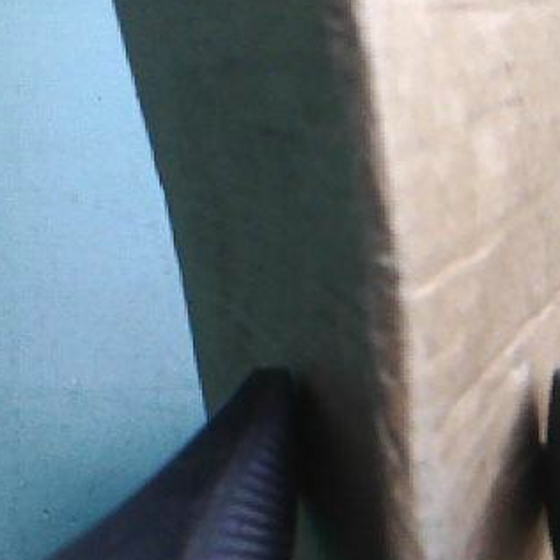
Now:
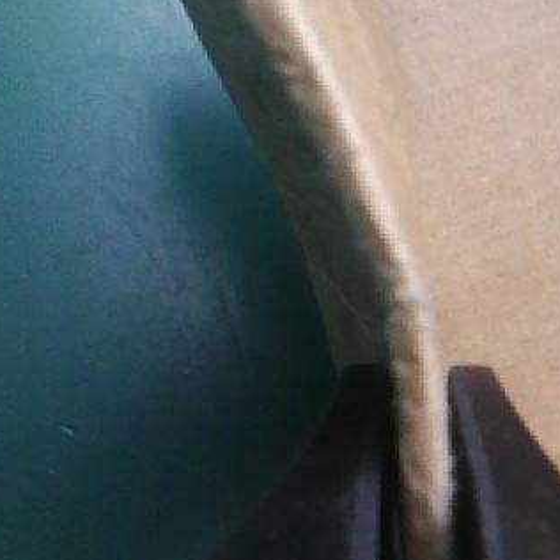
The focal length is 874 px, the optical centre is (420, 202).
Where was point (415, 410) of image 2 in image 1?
moved
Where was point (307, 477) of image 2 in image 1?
on the gripper
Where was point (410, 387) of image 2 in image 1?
moved
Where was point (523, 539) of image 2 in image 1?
on the gripper
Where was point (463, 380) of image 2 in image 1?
on the gripper
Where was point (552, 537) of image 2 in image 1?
on the gripper
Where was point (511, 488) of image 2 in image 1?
on the gripper
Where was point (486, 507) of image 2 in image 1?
on the gripper
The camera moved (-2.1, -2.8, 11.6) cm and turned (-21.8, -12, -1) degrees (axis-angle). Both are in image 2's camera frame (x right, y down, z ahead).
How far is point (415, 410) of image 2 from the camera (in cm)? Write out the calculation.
Same point in image 1: it moved, so can't triangulate
Estimated depth ≈ 9.4 cm
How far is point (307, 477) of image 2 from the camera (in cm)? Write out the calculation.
Same point in image 1: it moves with the camera, so can't triangulate
Estimated depth ≈ 8.7 cm
